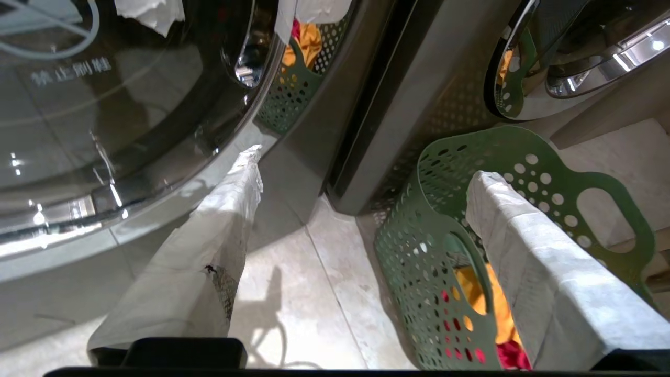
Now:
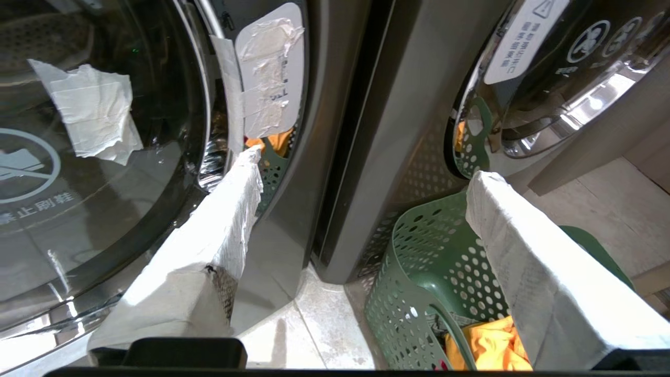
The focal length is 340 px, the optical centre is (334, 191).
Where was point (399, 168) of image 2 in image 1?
[436, 93]
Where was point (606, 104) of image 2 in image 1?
[667, 45]
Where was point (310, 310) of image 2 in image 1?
[321, 237]
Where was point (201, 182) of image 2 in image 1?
[238, 74]
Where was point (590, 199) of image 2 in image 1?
[611, 158]
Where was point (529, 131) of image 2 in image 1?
[576, 69]
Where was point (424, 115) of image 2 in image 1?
[476, 30]
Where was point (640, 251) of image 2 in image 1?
[652, 213]
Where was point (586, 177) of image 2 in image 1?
[611, 136]
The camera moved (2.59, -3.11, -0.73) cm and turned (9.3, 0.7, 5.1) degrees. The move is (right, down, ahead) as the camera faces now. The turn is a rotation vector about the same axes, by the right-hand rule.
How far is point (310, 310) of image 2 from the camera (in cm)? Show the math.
Same point in image 1: (321, 237)
Lens distortion: small
With the camera's turn undone = (321, 237) rotated by (-9.3, -0.7, -5.1) degrees = (323, 296)
Disparity in y = 296 - 310 = -14 px
Pixels from centre = 296 - 191 = 105 px
Depth = (focal length * move down - pixels from centre * move ahead) / disparity = (340 * (-3.11) - 105 * (-0.73)) / (-14) = (-1057.4 - (-76.65)) / (-14) = -980.75 / (-14) = 70.1 cm
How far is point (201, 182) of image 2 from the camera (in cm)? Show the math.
Same point in image 1: (238, 74)
Lens distortion: small
With the camera's turn undone = (238, 74) rotated by (-9.3, -0.7, -5.1) degrees = (230, 141)
Disparity in y = 141 - 182 = -41 px
Pixels from centre = 141 - 191 = -50 px
Depth = (focal length * move down - pixels from centre * move ahead) / disparity = (340 * (-3.11) - (-50) * (-0.73)) / (-41) = (-1057.4 - 36.5) / (-41) = -1093.9 / (-41) = 26.7 cm
